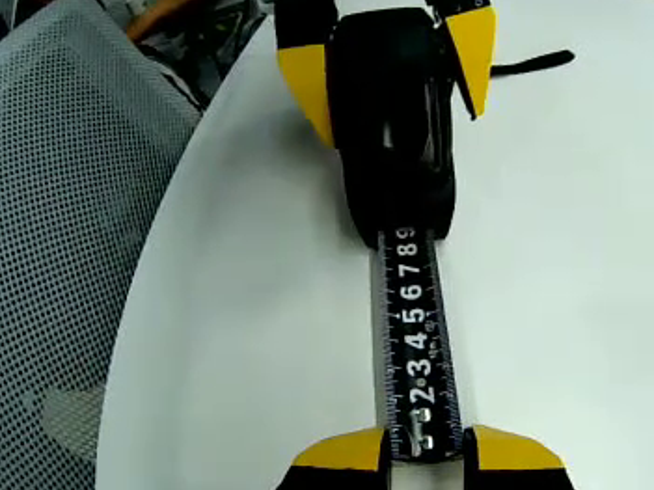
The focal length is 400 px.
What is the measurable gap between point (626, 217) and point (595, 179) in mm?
29

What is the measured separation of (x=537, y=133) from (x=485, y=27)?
9.0cm

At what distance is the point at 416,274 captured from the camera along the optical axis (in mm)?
150

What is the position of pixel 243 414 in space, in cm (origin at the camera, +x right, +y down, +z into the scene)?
(-3.7, 6.8, 14.9)

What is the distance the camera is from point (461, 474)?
0.375 ft

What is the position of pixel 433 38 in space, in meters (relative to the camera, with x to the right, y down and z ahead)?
(0.040, -0.087, 0.145)

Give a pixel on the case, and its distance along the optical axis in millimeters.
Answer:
(394, 120), 149 millimeters

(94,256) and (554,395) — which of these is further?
(94,256)

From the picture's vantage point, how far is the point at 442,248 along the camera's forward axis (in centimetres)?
17.1

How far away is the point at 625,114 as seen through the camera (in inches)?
7.51

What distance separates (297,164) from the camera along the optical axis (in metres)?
0.230

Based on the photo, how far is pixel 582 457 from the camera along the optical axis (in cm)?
10.3

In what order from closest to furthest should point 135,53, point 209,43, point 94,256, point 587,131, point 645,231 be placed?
point 645,231 < point 587,131 < point 94,256 < point 135,53 < point 209,43

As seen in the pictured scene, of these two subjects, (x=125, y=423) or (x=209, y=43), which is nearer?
(x=125, y=423)

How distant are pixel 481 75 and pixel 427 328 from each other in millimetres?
107

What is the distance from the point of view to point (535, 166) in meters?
0.185

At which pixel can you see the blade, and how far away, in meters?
(414, 341), 0.134 meters

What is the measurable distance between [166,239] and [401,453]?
0.174 m

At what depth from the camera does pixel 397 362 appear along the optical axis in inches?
5.21
